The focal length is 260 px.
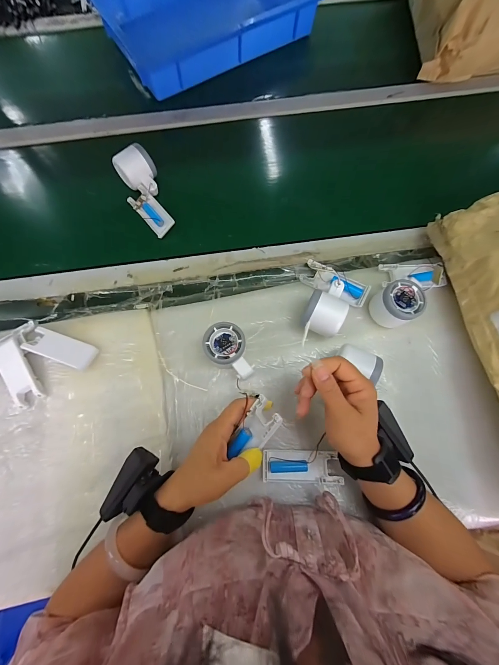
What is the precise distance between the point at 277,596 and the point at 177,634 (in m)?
0.077

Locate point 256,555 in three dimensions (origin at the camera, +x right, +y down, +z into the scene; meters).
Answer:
(0.006, 0.214, 0.257)

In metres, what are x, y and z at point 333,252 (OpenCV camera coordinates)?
(0.141, -0.137, 0.450)

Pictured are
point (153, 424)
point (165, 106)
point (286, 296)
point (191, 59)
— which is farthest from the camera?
point (165, 106)

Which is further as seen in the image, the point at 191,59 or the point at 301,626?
the point at 191,59

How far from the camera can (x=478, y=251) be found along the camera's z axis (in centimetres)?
36.3

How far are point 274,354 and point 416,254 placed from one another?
0.971 ft

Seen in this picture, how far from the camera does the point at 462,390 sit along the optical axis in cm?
40.1

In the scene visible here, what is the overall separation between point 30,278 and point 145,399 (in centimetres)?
28.6

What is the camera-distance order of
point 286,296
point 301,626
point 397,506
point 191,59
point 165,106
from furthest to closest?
point 165,106 → point 191,59 → point 286,296 → point 397,506 → point 301,626

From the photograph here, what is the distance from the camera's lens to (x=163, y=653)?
18.3 centimetres

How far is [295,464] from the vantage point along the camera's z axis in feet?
1.159

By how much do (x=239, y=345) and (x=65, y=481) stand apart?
295mm

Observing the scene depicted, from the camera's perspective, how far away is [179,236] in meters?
0.799

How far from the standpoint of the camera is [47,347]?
1.246 feet

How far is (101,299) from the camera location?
42.9 cm

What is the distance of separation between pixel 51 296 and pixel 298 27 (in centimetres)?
76.0

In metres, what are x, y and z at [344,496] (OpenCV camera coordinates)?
(0.127, 0.218, 0.360)

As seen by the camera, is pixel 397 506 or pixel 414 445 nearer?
pixel 397 506

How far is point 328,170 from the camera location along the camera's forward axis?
0.710m

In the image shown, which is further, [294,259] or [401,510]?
[294,259]

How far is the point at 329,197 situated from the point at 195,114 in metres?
0.394

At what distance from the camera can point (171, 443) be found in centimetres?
36.7
